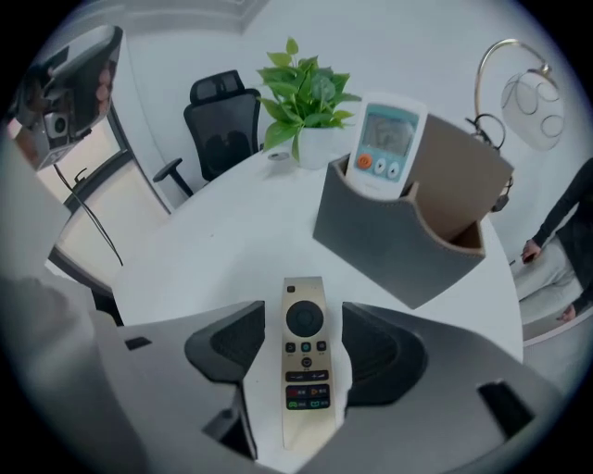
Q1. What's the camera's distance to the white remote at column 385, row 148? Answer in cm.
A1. ~10.1 centimetres

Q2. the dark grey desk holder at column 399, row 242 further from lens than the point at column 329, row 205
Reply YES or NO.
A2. NO

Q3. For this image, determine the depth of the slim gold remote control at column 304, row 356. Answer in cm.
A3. ~9.8 centimetres

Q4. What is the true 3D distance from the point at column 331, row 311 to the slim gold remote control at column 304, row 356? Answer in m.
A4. ~0.056 metres

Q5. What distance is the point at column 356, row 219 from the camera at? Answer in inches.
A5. ~5.4 inches

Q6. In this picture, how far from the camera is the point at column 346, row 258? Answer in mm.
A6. ~173 millimetres

